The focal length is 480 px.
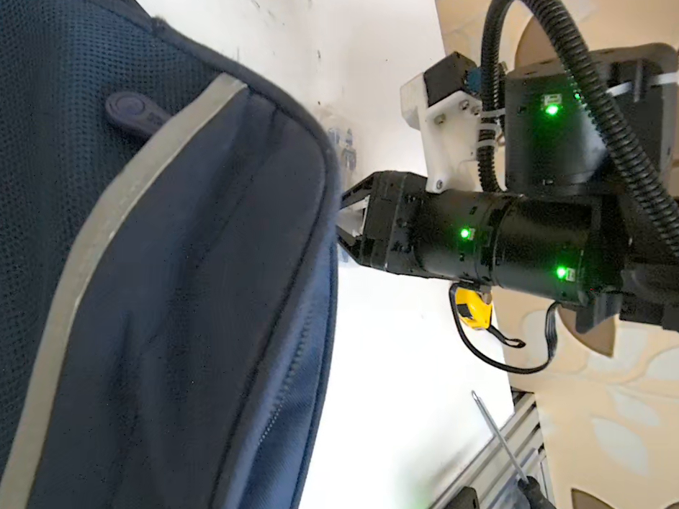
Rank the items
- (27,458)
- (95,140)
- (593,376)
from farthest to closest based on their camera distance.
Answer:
(593,376) → (95,140) → (27,458)

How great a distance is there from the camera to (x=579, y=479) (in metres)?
0.74

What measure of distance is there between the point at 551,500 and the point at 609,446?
4.34 inches

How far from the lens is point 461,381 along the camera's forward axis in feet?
1.96

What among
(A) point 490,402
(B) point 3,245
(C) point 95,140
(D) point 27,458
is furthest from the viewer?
(A) point 490,402

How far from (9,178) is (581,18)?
0.66 m

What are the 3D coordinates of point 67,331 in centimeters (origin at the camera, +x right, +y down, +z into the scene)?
(-7.0, 1.8, 11.1)

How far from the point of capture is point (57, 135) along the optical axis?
149mm

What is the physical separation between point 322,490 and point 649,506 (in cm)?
50.9

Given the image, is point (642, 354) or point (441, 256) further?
point (642, 354)

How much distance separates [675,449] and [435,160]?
521 mm

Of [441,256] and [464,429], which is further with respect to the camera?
[464,429]

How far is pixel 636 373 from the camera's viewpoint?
0.69 metres

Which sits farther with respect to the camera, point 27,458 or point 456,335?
point 456,335

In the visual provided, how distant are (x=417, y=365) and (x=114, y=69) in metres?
0.43

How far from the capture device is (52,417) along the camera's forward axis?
0.356ft

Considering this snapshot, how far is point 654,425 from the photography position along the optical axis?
685 millimetres

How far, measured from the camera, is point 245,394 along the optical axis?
0.301 feet

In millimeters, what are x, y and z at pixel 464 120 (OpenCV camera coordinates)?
(76, -82, 366)

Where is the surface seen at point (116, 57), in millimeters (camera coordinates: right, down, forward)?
(-81, -68, 168)

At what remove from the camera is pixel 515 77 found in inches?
12.25

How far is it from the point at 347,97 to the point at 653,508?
2.024ft

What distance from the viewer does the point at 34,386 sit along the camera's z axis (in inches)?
4.39
